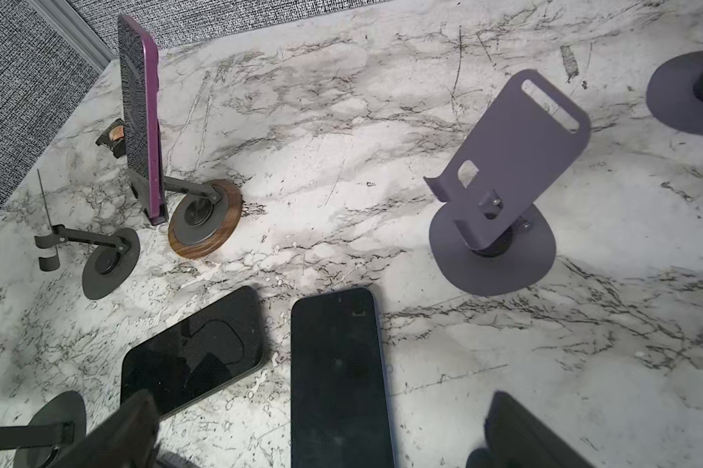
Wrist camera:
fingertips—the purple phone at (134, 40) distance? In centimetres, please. 28 centimetres
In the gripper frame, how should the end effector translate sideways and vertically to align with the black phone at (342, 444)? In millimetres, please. right: 10 millimetres; down: 134 millimetres
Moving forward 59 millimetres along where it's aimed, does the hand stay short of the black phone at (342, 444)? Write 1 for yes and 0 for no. 1
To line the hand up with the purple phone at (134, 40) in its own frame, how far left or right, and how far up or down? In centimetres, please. left: 15 centimetres; up: 9 centimetres
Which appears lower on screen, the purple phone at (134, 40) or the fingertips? the fingertips
